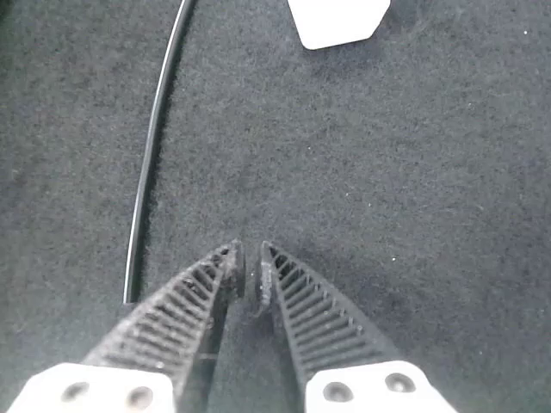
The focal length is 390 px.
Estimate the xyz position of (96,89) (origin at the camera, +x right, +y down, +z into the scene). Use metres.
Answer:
(-0.067, -0.043, 0.151)

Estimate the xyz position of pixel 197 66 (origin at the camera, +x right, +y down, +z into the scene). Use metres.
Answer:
(-0.029, -0.052, 0.153)

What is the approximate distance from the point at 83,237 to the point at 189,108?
6.2cm

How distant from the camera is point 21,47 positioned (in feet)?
0.50

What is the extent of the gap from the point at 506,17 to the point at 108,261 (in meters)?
0.18

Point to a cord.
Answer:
(156, 129)

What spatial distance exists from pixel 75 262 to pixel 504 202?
0.529 feet

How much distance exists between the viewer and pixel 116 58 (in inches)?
6.02

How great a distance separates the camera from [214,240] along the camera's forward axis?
14.4cm

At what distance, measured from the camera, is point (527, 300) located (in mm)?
145

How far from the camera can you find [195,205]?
0.479ft

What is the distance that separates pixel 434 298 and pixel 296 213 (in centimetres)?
5.9

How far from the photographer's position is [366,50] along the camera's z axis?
0.16m

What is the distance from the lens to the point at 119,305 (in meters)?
0.14

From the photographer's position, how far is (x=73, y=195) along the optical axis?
0.476 feet
